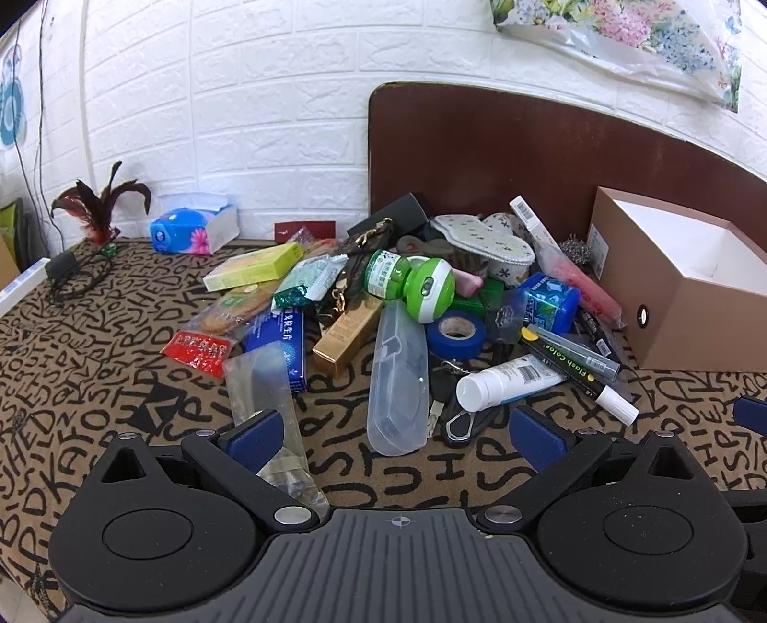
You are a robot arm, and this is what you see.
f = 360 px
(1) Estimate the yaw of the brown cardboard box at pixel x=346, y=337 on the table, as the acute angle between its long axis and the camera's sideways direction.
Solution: 59°
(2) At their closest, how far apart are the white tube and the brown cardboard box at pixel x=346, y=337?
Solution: 10 cm
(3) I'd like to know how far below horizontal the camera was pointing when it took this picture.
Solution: 35°
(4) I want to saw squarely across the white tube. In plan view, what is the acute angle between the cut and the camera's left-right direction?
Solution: 64°
